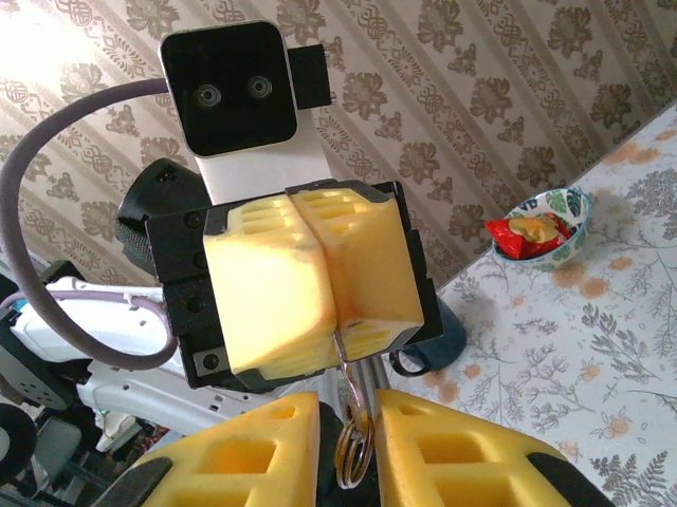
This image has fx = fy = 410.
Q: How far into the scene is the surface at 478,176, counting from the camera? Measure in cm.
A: 67.2
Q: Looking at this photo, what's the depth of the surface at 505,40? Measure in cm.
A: 59.6
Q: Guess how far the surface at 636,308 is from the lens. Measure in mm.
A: 403
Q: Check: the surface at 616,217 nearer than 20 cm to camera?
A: No
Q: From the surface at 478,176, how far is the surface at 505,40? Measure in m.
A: 0.201
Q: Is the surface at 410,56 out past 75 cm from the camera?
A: No
